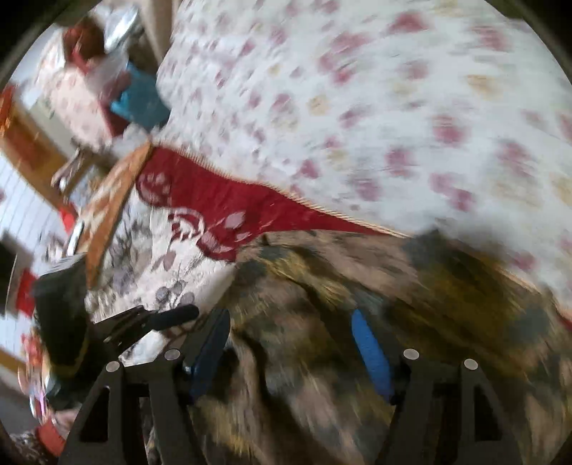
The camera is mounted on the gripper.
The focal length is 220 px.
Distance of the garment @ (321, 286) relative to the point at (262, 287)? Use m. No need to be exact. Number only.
0.05
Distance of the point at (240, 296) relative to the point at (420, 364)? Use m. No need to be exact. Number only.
0.16
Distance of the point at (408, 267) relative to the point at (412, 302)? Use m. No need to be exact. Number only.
0.03
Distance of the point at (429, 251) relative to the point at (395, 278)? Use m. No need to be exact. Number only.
0.04
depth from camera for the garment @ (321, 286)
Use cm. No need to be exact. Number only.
19
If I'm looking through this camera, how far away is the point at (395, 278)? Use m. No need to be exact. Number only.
0.17
